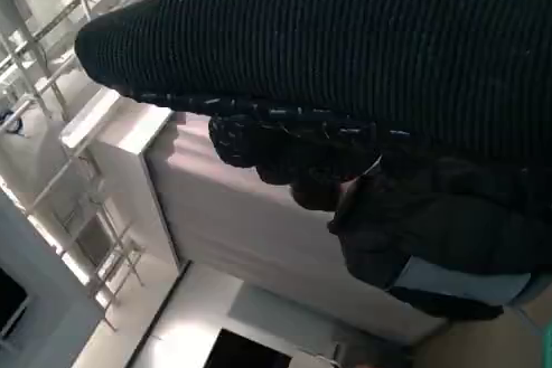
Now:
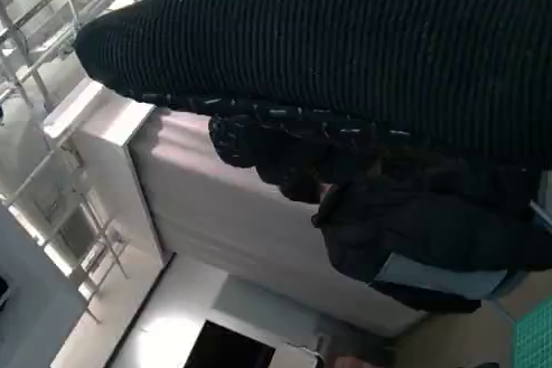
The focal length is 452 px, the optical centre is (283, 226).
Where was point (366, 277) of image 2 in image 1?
[384, 283]
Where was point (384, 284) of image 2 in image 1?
[402, 290]
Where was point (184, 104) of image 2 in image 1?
on the gripper
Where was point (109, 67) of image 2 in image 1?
on the gripper
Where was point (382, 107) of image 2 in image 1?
on the gripper
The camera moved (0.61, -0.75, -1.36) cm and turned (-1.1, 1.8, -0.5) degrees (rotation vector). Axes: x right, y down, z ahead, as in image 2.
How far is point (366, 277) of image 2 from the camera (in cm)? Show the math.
Match in image 1: (384, 283)
Lens distortion: small
With the camera's turn undone = (384, 283) rotated by (1.1, -1.8, 0.5) degrees = (369, 275)
Disparity in x = 369 - 366 = 3 px, too small to triangulate
Depth ~ 118.2 cm
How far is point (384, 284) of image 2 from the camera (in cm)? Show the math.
Match in image 1: (402, 290)
Lens distortion: small
With the camera's turn undone = (402, 290) rotated by (1.1, -1.8, 0.5) degrees = (386, 282)
Disparity in x = 386 - 384 = 2 px, too small to triangulate
Depth ~ 118.3 cm
